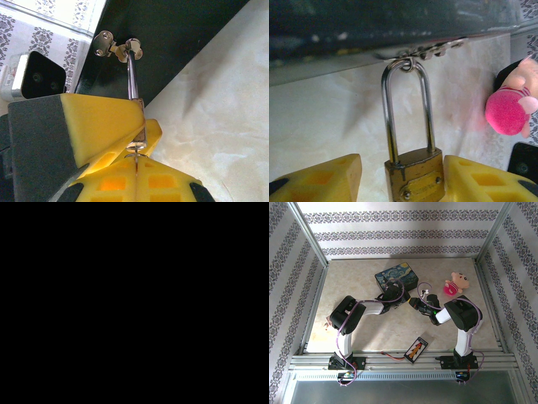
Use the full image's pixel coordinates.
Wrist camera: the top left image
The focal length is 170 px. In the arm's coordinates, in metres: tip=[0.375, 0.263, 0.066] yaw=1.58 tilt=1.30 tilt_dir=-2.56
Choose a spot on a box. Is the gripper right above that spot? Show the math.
Box: pixel (176, 38)
Where the gripper would land: (135, 165)
Gap right in the image ≈ 0.026 m
Gap up in the image ≈ 0.088 m
Image right, in the arm's axes = (cos(yaw), sin(yaw)) = (cos(1.58), sin(1.58)) = (-0.009, 1.000)
Image up, in the arm's axes = (-sin(yaw), cos(yaw)) = (-1.000, -0.009)
Move = gap right × image right + gap up × image up = 0.026 × (-0.009, 1.000) + 0.088 × (-1.000, -0.009) = (-0.088, 0.025) m
Goal = tip + move = (0.375, 0.263) + (-0.088, 0.025) = (0.287, 0.288) m
Length of the move = √((-0.088)² + 0.025²) = 0.091 m
Lined up (within 0.02 m)? 0.091 ≥ 0.02, so no
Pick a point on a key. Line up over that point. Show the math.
Key: pixel (140, 136)
Where the gripper would land: (135, 165)
Gap right in the image ≈ 0.008 m
Gap up in the image ≈ 0.015 m
Image right, in the arm's axes = (cos(yaw), sin(yaw)) = (cos(1.58), sin(1.58)) = (-0.009, 1.000)
Image up, in the arm's axes = (-sin(yaw), cos(yaw)) = (-1.000, -0.009)
Move = gap right × image right + gap up × image up = 0.008 × (-0.009, 1.000) + 0.015 × (-1.000, -0.009) = (-0.015, 0.008) m
Goal = tip + move = (0.375, 0.263) + (-0.015, 0.008) = (0.360, 0.271) m
Length of the move = √((-0.015)² + 0.008²) = 0.017 m
Lined up already (within 0.02 m)? 0.017 < 0.02, so yes
